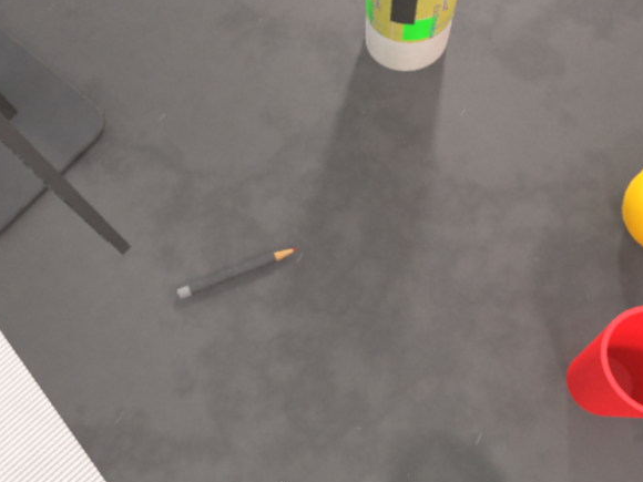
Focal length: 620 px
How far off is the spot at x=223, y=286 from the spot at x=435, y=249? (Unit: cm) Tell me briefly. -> The distance separating the spot at x=435, y=249 and the spot at x=223, y=286 is roughly 18 centimeters.
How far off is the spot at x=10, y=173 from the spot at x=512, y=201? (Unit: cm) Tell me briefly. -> The distance separating the spot at x=512, y=201 and the spot at x=10, y=173 is roughly 45 centimeters.
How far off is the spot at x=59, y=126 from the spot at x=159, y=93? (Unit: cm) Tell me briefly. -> The distance separating the spot at x=159, y=93 and the spot at x=59, y=126 is roughly 10 centimeters.
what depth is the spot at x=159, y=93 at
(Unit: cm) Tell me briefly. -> From the viewpoint of this photo, the spot at x=159, y=93 is 59 centimeters away.
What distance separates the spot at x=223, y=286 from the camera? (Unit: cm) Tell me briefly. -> The spot at x=223, y=286 sits 52 centimeters from the camera.
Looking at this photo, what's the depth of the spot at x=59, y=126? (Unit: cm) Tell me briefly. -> The estimated depth of the spot at x=59, y=126 from the camera is 57 centimeters.
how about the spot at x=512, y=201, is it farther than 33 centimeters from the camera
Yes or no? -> Yes
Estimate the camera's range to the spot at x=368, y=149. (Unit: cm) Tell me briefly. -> The spot at x=368, y=149 appears at a camera distance of 56 centimeters.
